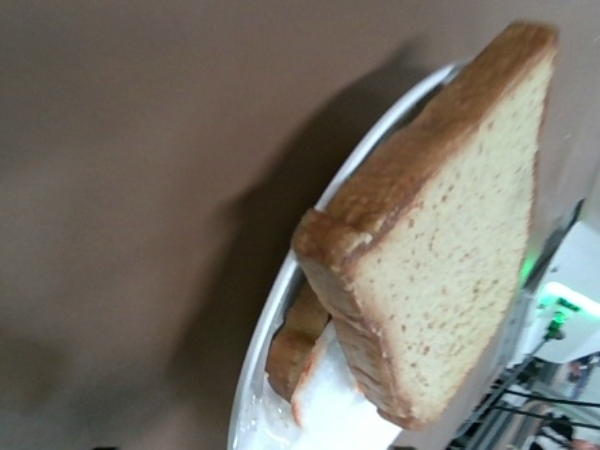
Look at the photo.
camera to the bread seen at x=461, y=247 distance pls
18.5 cm
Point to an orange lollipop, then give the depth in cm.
Not visible
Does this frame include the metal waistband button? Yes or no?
No
